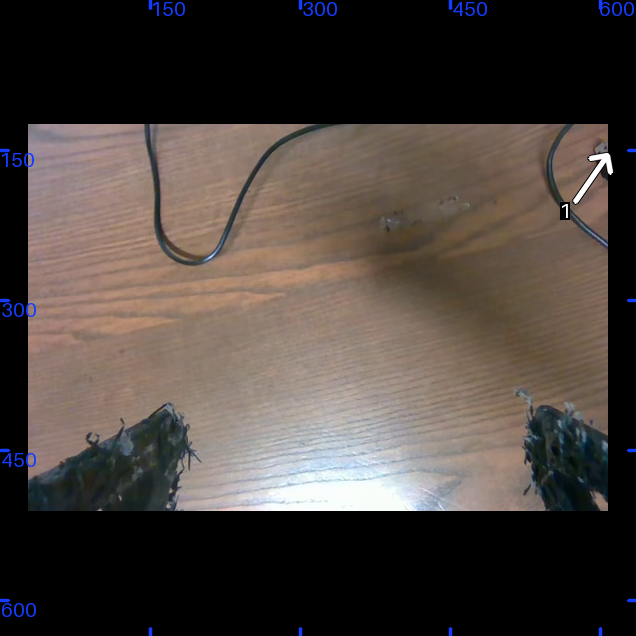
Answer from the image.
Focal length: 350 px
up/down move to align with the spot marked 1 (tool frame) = Up: 0.073 m.
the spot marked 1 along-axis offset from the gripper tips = 0.258 m.
